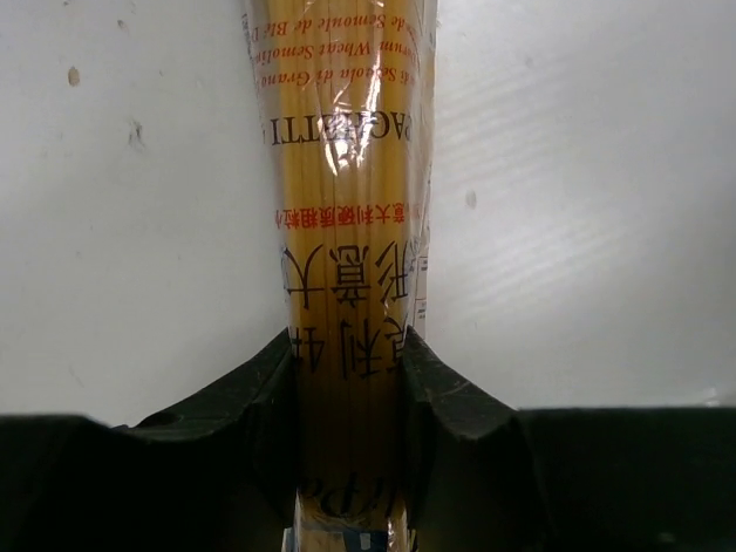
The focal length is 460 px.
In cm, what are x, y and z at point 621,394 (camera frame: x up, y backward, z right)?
(-4.7, -18.1, 10.1)

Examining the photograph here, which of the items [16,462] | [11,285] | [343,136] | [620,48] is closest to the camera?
[16,462]

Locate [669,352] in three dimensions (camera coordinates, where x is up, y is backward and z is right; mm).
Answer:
(-30, -177, 118)

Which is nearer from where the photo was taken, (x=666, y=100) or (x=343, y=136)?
(x=343, y=136)

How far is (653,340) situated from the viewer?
0.576 ft

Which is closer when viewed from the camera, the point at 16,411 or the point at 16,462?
the point at 16,462

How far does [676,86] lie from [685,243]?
2.16 inches

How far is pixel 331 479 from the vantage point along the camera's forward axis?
3.92 inches

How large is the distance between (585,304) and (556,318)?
12mm

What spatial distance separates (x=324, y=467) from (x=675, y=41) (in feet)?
0.560

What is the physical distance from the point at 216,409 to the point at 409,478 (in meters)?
0.055

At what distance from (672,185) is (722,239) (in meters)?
0.029

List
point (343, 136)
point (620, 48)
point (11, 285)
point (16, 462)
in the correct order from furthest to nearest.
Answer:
point (11, 285) → point (620, 48) → point (343, 136) → point (16, 462)

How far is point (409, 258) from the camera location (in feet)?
0.380

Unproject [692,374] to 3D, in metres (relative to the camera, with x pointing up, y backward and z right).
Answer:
(-0.039, -0.179, 0.128)

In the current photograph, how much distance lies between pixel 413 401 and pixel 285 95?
7.3cm

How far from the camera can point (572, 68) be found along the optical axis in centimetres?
15.3

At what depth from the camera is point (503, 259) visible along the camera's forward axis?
0.555 ft

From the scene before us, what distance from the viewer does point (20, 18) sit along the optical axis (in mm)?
152

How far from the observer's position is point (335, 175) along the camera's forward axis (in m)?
0.105

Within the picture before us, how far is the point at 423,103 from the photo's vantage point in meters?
0.145

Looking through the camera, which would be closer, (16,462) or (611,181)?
(16,462)

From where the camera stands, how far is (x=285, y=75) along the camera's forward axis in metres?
0.105
